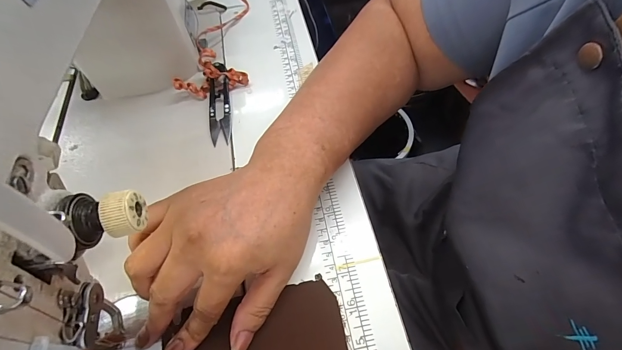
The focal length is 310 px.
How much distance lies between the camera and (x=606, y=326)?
6.49 inches

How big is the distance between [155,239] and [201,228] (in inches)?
1.35

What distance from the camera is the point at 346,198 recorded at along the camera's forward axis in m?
0.270

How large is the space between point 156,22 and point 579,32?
0.336 meters

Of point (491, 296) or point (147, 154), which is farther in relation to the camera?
point (147, 154)

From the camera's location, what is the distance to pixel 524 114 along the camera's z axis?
209mm

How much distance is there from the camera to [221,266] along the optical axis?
18.3cm

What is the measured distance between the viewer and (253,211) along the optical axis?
20.4 centimetres

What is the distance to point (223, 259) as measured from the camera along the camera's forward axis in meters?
0.184

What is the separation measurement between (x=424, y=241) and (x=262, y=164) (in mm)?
310

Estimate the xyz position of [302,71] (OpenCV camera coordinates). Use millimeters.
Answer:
(-10, -117, 355)

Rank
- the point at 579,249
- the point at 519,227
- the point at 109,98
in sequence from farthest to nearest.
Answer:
the point at 109,98, the point at 519,227, the point at 579,249

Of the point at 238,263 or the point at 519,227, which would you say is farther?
the point at 519,227

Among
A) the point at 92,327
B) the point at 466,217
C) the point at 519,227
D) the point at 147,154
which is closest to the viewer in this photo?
the point at 92,327

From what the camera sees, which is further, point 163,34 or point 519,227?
point 163,34

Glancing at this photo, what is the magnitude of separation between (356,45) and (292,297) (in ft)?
0.723

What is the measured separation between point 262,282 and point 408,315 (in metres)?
0.246

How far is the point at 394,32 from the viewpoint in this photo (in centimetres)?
27.9

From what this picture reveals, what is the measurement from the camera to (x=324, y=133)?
0.782ft

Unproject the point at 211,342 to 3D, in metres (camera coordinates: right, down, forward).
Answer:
(-0.069, 0.117, 0.218)

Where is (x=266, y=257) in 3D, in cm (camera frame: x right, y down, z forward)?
(-2.8, 5.2, 19.7)

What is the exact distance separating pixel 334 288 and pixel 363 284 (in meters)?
0.021

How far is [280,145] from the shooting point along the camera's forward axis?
0.231 meters
